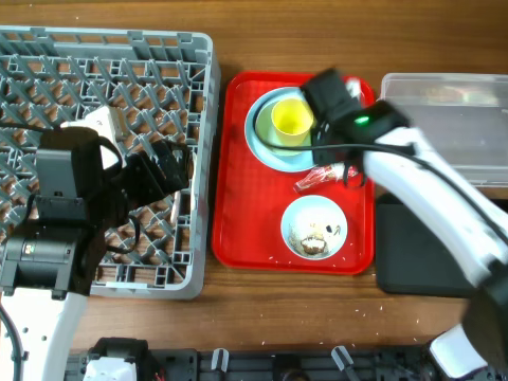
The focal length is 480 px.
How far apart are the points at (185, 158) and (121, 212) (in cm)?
12.9
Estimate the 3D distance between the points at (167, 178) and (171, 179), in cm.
0.6
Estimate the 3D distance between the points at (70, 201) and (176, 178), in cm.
14.9
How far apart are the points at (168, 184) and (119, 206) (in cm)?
7.6
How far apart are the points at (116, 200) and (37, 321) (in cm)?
16.9
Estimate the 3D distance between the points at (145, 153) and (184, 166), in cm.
6.4
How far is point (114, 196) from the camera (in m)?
0.557
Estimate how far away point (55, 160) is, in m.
0.466
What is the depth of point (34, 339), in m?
0.424
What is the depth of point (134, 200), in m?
0.592
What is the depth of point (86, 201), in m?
0.489
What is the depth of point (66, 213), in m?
0.492
